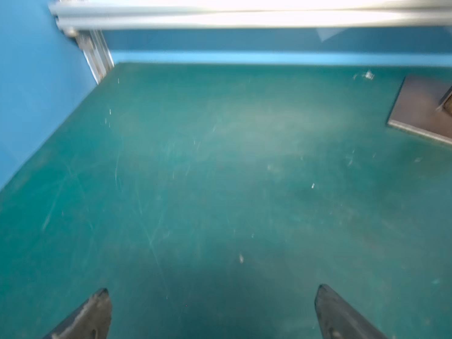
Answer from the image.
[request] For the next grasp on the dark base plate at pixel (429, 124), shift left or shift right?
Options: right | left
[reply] right
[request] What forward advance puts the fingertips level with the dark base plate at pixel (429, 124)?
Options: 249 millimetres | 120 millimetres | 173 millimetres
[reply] 173 millimetres
